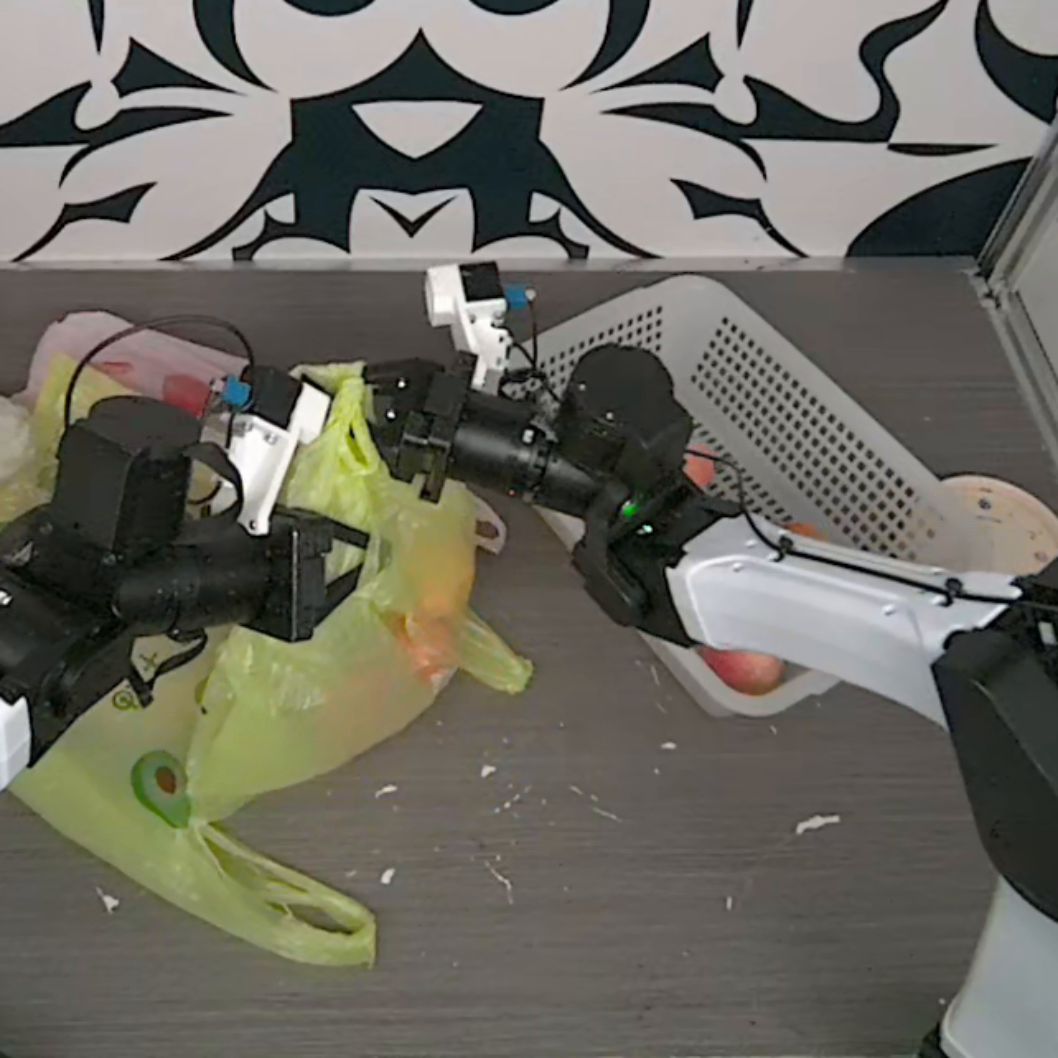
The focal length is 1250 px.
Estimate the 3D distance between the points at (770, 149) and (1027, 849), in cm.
79.3
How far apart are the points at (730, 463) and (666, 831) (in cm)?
33.0
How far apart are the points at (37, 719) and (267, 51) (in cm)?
70.1
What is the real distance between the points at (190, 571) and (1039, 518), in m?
0.737
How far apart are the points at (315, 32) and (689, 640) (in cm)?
63.7
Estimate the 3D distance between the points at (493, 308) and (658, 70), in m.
0.440
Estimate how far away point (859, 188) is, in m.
1.203
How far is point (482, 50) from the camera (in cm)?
109.3
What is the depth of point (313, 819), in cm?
89.0
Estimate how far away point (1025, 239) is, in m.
1.220
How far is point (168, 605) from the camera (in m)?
0.640
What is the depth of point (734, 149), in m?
1.176
